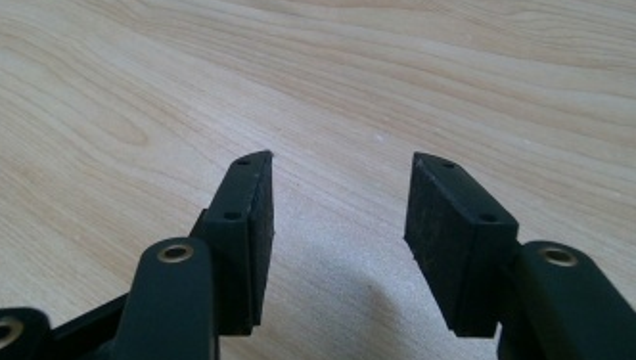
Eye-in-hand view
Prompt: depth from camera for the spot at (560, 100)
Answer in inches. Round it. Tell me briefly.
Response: From the viewpoint of this photo, the spot at (560, 100) is 7 inches away.

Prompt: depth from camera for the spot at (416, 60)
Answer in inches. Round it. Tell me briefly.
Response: From the viewpoint of this photo, the spot at (416, 60) is 7 inches away.

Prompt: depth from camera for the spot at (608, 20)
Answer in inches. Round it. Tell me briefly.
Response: From the viewpoint of this photo, the spot at (608, 20) is 8 inches away.

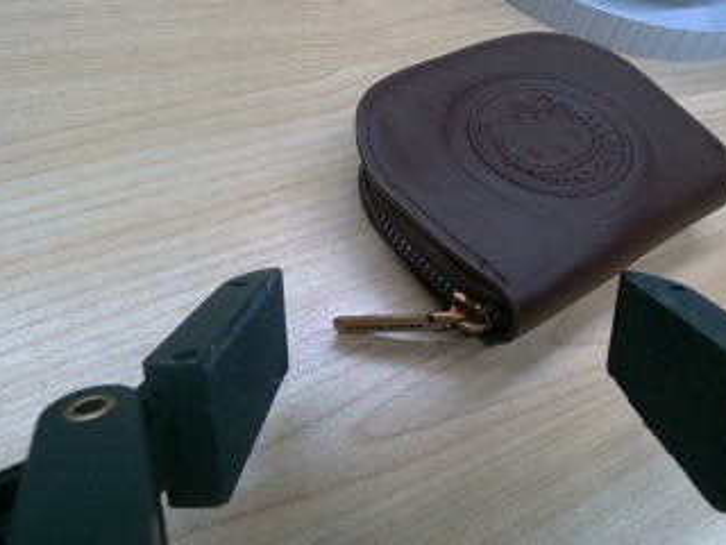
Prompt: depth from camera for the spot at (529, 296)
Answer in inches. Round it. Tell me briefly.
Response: From the viewpoint of this photo, the spot at (529, 296) is 5 inches away.

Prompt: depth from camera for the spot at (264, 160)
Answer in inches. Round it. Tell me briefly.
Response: From the viewpoint of this photo, the spot at (264, 160) is 6 inches away.

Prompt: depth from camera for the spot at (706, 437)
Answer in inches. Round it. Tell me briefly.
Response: From the viewpoint of this photo, the spot at (706, 437) is 3 inches away.

